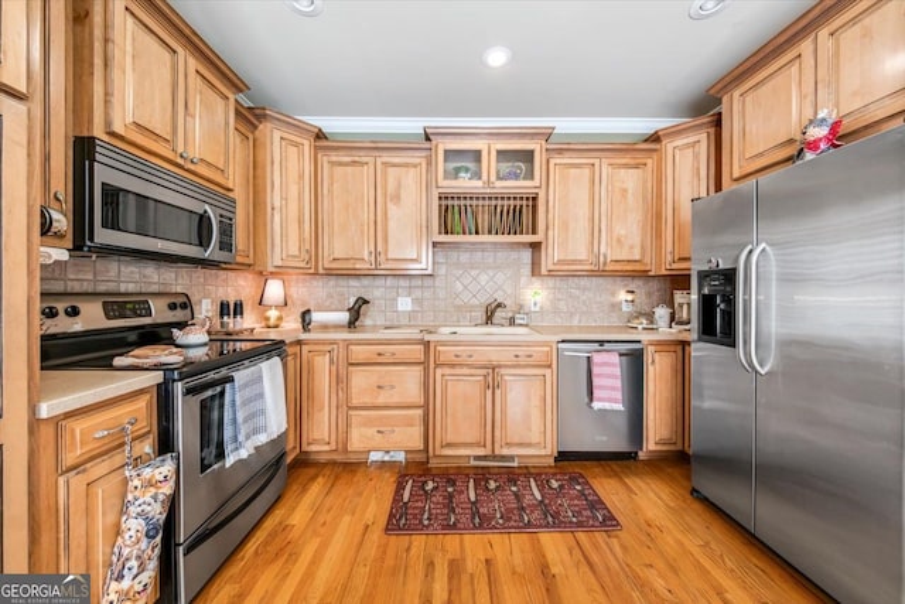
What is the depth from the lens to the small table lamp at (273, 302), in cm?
309.4
